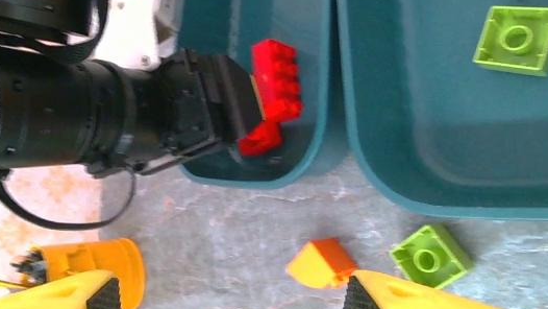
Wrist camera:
best vertical move in the frame to get away from the sorted green brick located at column 518, row 40: down
To place the orange wedge brick located at column 319, row 263 at the sorted green brick located at column 518, row 40, the robot would have to move it horizontally to the right in the image.
In this shot, the vertical image direction of the sorted green brick located at column 518, row 40 with respect to the orange wedge brick located at column 319, row 263 is up.
